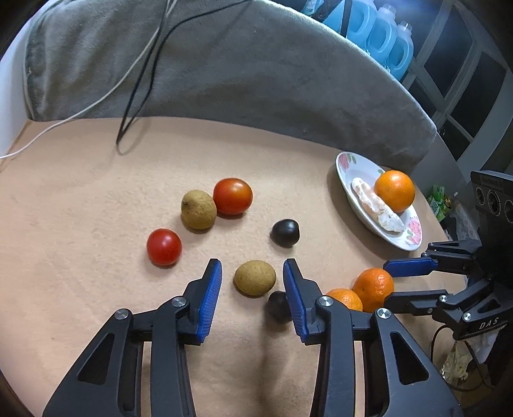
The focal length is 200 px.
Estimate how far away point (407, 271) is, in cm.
14.1
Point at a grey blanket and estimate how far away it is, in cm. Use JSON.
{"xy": [259, 64], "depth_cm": 19.4}
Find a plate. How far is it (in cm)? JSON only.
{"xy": [351, 165], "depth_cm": 27.4}
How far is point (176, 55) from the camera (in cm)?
16.3
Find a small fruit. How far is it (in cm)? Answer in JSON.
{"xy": [198, 206], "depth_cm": 13.7}
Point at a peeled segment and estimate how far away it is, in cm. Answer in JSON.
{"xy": [373, 204], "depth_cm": 22.8}
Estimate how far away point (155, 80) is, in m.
0.184
